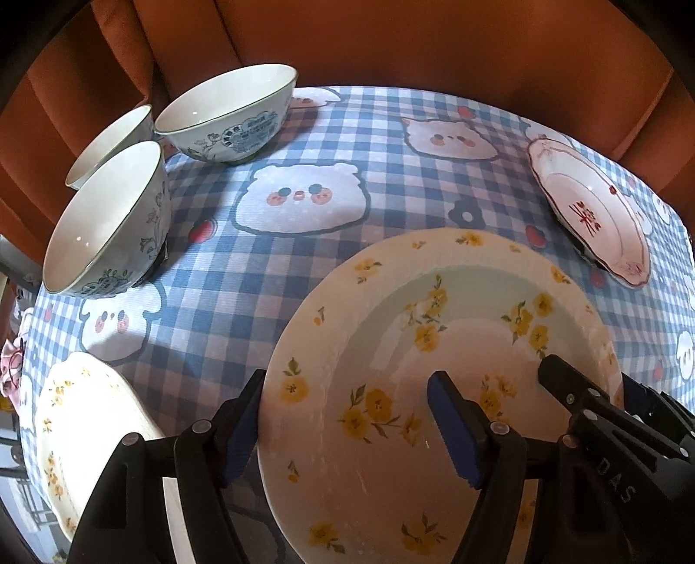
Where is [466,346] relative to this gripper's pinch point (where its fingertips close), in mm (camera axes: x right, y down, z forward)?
(61, -12, 1)

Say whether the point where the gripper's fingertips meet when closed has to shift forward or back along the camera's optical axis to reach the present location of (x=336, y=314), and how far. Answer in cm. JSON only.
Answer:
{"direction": "back", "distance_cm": 1.9}

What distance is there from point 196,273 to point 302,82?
0.29 m

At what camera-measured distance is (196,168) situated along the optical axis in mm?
207

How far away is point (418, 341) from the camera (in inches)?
5.10

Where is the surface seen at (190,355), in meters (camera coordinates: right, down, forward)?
(-0.099, 0.032, 0.142)

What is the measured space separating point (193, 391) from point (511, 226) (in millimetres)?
252

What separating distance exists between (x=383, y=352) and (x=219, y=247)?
134mm

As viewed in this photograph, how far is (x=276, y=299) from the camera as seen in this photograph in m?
0.15

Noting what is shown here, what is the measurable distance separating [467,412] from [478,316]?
0.07m

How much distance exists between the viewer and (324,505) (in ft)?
0.25

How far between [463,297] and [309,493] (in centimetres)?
11.6

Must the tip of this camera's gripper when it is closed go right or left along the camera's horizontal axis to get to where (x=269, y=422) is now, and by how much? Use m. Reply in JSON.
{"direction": "left", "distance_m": 0.030}

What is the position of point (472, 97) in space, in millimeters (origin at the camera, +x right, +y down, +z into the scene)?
(162, -272, 247)

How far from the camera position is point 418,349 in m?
0.13

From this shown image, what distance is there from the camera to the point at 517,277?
124 mm

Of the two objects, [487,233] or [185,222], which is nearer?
[487,233]

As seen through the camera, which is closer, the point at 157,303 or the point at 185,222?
the point at 157,303

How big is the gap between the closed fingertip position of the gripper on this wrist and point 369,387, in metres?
0.02

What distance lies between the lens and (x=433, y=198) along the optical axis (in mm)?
184

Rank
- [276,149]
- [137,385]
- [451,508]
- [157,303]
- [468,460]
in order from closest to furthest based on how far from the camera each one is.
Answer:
[468,460], [451,508], [137,385], [157,303], [276,149]

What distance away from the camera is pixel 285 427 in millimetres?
90

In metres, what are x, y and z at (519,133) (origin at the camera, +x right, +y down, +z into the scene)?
(0.212, -0.214, 0.235)

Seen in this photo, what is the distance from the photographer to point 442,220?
0.18 metres

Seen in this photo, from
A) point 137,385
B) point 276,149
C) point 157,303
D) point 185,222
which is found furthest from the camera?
point 276,149

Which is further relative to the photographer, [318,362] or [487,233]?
[487,233]

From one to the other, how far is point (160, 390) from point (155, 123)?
207 millimetres
